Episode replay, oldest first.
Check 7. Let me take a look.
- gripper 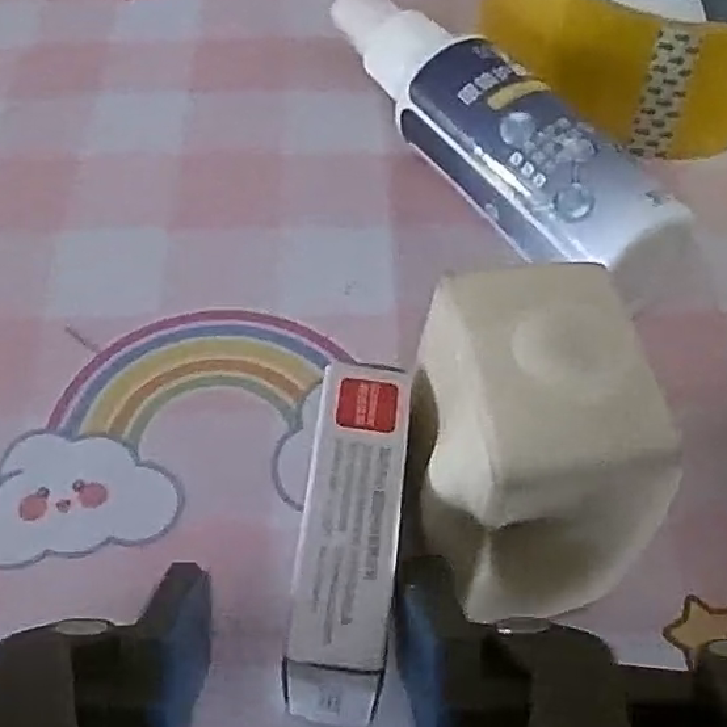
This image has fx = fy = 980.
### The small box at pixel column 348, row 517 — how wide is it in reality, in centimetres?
1.4

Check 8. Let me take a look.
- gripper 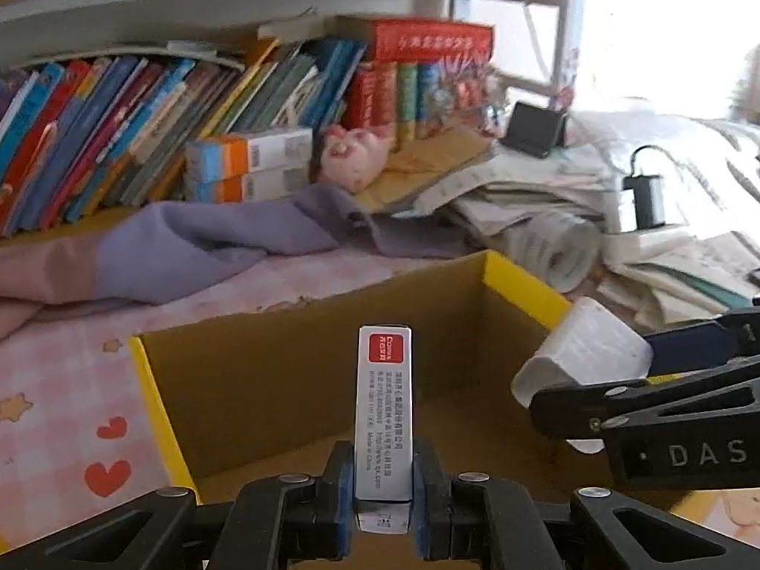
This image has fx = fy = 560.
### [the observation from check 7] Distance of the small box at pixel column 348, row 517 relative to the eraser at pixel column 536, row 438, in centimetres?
2.9

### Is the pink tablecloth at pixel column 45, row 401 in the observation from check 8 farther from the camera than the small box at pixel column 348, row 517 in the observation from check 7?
yes

